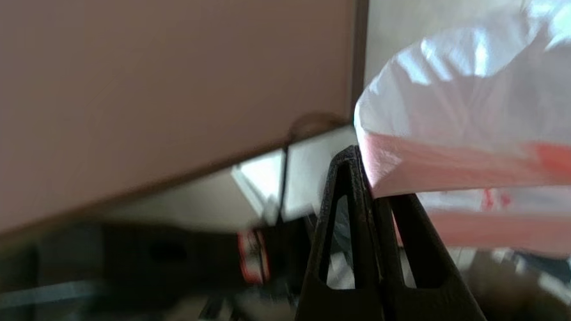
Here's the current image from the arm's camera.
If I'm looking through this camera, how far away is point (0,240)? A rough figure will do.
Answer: Close to 0.61 m.
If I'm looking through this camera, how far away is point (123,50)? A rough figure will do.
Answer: Close to 0.61 m.
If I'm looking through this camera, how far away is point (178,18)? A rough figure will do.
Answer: Close to 0.64 m.
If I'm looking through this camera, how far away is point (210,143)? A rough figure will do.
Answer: Close to 0.76 m.
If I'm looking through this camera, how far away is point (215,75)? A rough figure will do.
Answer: Close to 0.71 m.
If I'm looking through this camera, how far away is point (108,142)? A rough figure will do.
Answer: Close to 0.65 m.
